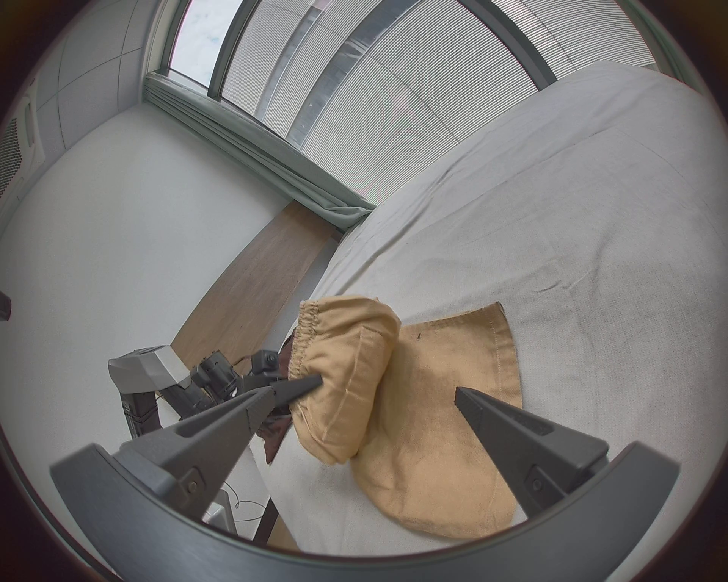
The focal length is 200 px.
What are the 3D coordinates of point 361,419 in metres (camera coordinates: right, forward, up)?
(-0.001, 0.187, -0.136)

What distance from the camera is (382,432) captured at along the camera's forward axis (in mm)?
231

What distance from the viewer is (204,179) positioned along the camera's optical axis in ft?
3.29

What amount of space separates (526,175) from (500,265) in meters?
0.24

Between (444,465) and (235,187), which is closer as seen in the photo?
(444,465)

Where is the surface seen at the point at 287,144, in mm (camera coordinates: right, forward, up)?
(-478, 1019, 935)

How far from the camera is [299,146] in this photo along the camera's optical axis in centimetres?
109.3

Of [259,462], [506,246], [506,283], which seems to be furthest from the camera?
[259,462]

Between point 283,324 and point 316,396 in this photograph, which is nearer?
point 316,396

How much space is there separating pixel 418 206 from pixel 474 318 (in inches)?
21.64

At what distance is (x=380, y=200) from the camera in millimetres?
1271

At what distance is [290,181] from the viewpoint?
3.869 ft

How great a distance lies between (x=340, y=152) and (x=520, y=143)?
3.379 feet

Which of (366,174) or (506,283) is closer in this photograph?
(506,283)

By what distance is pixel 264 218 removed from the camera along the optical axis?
1194 mm

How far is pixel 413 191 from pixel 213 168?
139.7 centimetres

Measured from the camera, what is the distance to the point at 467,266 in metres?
0.30

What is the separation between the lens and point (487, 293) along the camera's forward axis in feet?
0.80

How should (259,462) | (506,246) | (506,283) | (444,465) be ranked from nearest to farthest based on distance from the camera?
1. (444,465)
2. (506,283)
3. (506,246)
4. (259,462)

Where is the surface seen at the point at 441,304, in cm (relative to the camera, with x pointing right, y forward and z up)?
(12.6, 30.5, -2.1)

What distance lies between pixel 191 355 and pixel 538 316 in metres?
1.17

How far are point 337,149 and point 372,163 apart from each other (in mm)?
246

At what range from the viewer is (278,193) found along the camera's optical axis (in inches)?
51.72
